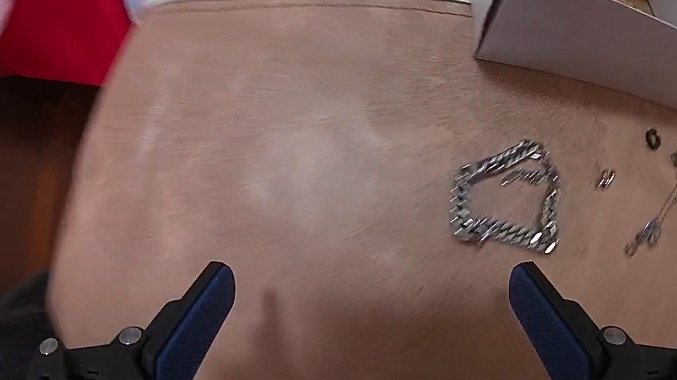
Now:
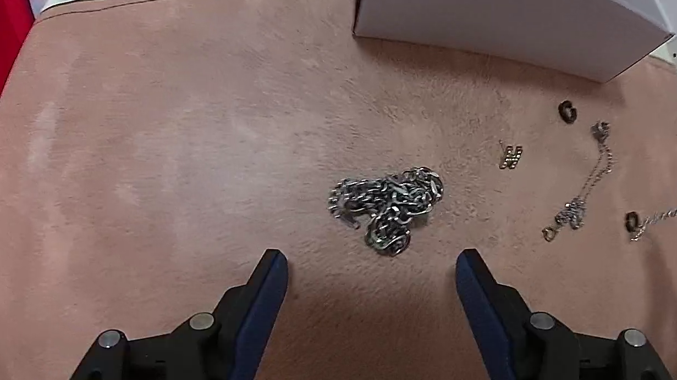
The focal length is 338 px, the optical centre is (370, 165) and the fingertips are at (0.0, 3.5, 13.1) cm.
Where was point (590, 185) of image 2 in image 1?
[667, 208]
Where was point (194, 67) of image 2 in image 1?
[327, 76]
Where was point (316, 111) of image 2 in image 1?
[445, 127]
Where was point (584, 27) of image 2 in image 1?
[675, 64]
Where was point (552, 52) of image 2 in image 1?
[645, 84]
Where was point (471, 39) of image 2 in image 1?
[577, 69]
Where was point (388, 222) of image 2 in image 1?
[502, 231]
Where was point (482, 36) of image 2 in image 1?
[587, 67]
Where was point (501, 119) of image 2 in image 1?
[598, 143]
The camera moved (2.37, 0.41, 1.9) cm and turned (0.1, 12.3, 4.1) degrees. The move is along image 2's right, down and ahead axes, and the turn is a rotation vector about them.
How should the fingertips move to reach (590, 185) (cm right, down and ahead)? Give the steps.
Match in image 1: (667, 208)
Lens distortion: too large to triangulate
Estimated depth ≈ 16.5 cm
Right of the camera ≈ 12.7 cm
Down from the camera ≈ 1.2 cm
From the fingertips = (right, down, depth) − fingertips = (12.7, 1.2, 16.5) − (0.0, 3.5, 13.1) = (12.7, -2.3, 3.4) cm
Would closing now pinch that exact spot? no
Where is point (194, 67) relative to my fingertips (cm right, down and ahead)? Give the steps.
Match in image 1: (327, 76)
Lens distortion: too large to triangulate
Estimated depth ≈ 14.3 cm
Right of the camera ≈ -8.5 cm
Down from the camera ≈ -4.8 cm
From the fingertips = (right, down, depth) − fingertips = (-8.5, -4.8, 14.3) − (0.0, 3.5, 13.1) = (-8.5, -8.3, 1.2) cm
Would closing now pinch that exact spot? no
